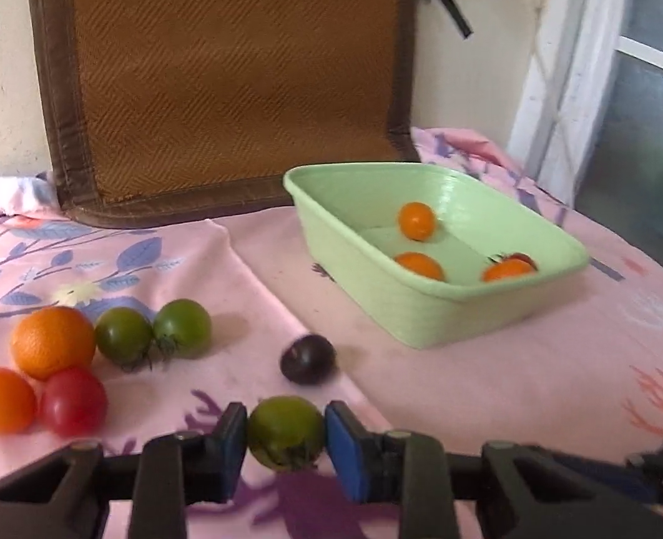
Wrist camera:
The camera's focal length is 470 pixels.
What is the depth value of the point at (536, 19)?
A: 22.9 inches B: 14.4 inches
A
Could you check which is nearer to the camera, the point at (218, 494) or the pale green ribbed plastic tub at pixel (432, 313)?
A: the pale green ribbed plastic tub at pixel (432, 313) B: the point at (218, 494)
B
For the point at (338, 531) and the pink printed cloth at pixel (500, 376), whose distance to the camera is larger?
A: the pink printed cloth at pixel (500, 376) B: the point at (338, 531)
A
